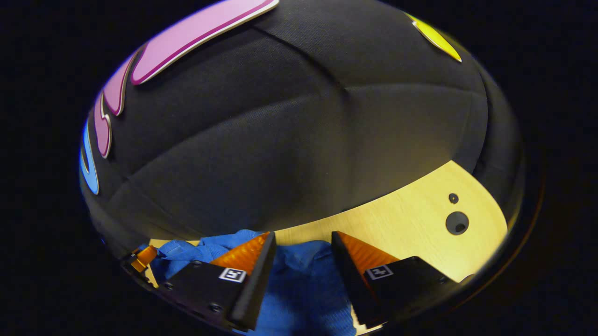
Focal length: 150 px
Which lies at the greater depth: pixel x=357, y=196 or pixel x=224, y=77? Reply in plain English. Pixel x=357, y=196 is the farther one.
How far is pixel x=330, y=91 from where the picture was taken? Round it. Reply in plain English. It's roughly 11 centimetres from the lens.
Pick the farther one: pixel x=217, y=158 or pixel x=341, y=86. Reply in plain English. Probably pixel x=217, y=158.
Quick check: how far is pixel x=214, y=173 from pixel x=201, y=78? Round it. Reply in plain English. approx 11 centimetres
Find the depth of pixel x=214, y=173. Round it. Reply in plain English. 14 centimetres, roughly.
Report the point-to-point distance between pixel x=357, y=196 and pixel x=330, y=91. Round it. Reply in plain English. About 19 centimetres apart.
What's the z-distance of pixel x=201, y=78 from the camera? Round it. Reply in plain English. The camera is 7 centimetres from pixel x=201, y=78.
